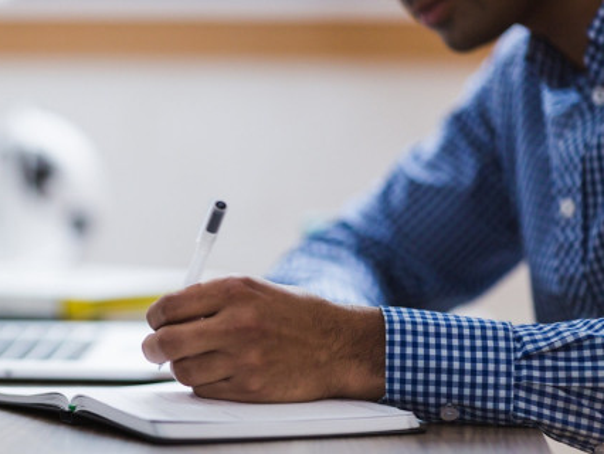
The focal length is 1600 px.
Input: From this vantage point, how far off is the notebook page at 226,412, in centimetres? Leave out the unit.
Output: 102.6
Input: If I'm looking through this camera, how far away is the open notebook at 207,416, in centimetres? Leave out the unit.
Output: 100.5
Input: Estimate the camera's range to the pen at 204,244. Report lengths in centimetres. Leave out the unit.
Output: 111.8
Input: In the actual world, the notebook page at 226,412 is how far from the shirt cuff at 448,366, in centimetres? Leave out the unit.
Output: 18.4
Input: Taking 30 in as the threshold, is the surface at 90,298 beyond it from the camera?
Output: Yes
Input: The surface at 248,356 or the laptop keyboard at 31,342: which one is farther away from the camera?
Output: laptop keyboard at 31,342
